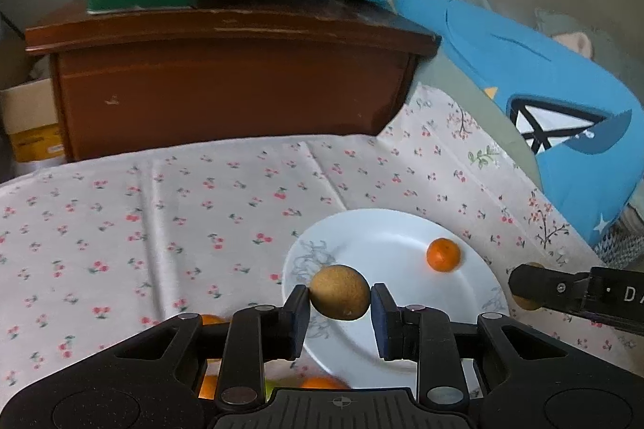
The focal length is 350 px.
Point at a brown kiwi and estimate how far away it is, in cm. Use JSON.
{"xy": [339, 291], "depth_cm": 14.4}
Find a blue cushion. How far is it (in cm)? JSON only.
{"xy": [569, 127], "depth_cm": 28.9}
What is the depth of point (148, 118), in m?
0.35
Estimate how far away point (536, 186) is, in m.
0.33
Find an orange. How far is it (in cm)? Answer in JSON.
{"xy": [443, 255], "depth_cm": 32.0}
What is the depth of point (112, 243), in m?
0.27
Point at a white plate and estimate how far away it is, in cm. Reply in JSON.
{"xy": [380, 241], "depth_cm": 34.8}
